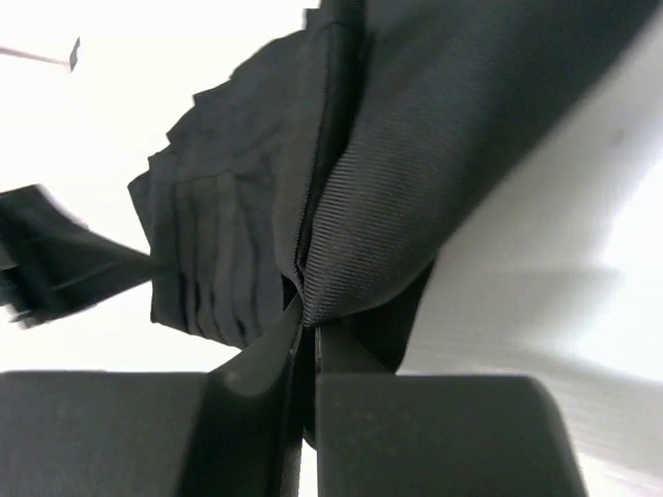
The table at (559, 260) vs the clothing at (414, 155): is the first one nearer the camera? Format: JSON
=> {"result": false}
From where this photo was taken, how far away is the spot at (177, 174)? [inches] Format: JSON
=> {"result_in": 15.5}
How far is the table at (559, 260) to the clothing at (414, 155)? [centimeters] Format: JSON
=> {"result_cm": 8.4}
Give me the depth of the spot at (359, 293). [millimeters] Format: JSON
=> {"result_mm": 120}
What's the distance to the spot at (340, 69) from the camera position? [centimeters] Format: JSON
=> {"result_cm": 16.5}
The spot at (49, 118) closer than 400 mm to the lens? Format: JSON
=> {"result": false}
